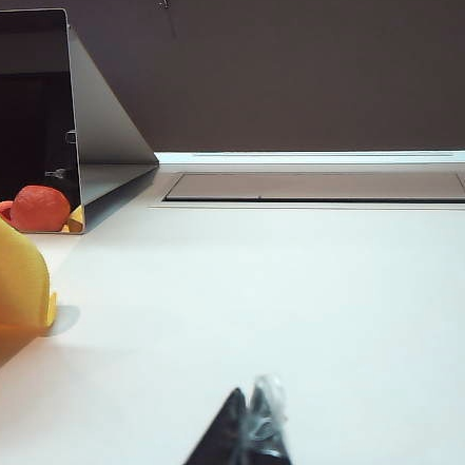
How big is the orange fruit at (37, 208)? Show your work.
Physical size ≈ 6.5 cm
Edges: (12, 208), (70, 208)
Size in the image = 70 - 12 = 58 px
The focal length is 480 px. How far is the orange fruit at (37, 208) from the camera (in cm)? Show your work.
Distance from the camera = focal length * physical size / size in the image = 480 * 6.5 / 58 = 53.8 cm
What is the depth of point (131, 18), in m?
0.622
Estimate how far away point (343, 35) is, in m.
0.610
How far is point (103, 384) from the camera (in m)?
0.321
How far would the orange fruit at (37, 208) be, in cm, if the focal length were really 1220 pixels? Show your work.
Distance from the camera = focal length * physical size / size in the image = 1220 * 6.5 / 58 = 136.7 cm
